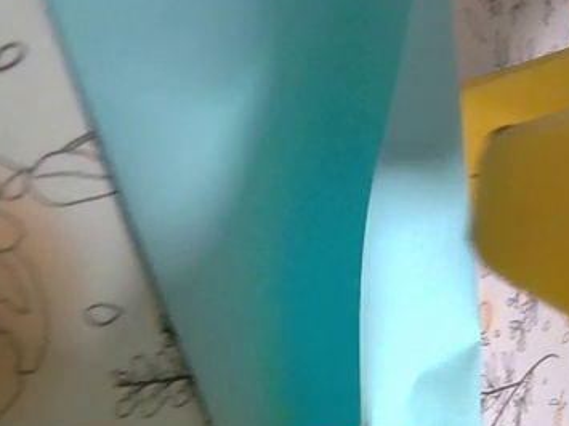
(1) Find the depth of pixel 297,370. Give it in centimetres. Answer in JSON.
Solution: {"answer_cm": 9.7}
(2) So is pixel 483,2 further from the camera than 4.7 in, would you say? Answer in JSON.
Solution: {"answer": true}
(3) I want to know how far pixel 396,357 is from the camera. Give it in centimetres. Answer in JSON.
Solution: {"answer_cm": 10.7}
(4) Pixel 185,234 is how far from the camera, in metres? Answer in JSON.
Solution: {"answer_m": 0.084}
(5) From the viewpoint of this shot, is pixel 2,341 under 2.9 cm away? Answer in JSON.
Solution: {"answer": false}
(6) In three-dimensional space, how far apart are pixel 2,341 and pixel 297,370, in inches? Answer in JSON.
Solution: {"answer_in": 1.7}
